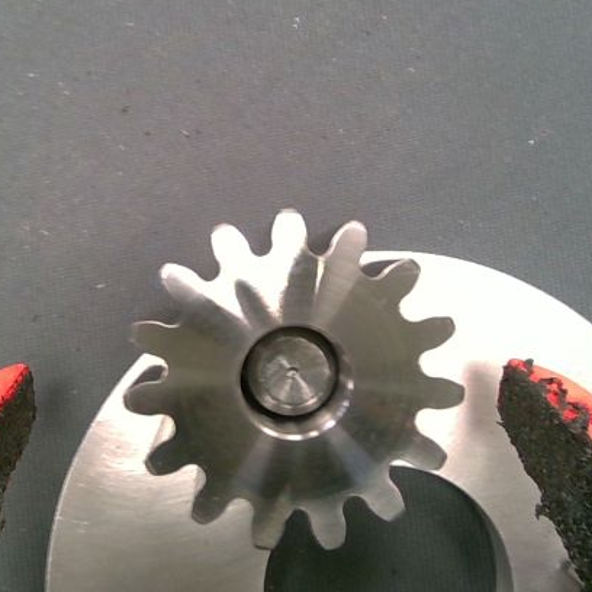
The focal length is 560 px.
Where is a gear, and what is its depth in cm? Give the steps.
Location: (293, 388)
Edge pixels: (167, 366), (459, 401)
Size in the image = sqrt((459 - 167)**2 + (401 - 366)**2) = 294 px
Physical size ~ 4.6 cm
Distance = focal length * physical size / size in the image = 560 * 4.6 / 294 = 8.8 cm
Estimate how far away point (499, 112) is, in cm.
12.8
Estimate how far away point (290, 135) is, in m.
0.126
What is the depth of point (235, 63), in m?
0.127
